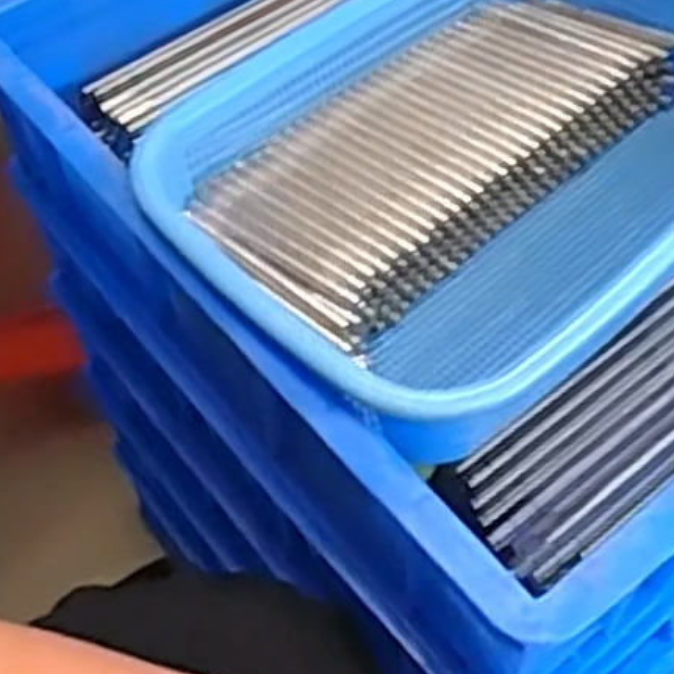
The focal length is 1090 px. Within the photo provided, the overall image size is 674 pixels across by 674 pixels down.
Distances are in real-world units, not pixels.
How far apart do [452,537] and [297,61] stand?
9.79 inches

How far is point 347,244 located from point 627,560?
17.5 cm

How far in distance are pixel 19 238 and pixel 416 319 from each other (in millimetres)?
772

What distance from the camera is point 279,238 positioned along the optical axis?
0.47 meters

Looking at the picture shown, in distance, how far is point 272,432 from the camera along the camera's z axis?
488 millimetres

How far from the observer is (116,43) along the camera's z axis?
57.5 centimetres

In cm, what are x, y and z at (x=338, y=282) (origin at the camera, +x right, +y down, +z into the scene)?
(0.0, -2.3, 45.2)

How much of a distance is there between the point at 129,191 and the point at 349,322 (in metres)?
0.11

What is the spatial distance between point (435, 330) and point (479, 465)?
0.227ft

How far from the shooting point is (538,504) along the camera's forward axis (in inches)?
17.30

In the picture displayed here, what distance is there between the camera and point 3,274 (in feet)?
3.79

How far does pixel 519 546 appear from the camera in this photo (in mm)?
431

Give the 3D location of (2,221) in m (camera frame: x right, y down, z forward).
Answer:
(-0.355, -0.124, 1.144)

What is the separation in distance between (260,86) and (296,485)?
7.18 inches

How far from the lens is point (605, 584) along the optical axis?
1.178 feet

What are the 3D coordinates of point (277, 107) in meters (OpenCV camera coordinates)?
(-0.028, -0.110, 0.511)

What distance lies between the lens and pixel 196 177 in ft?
1.59

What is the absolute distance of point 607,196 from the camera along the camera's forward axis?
0.53 meters
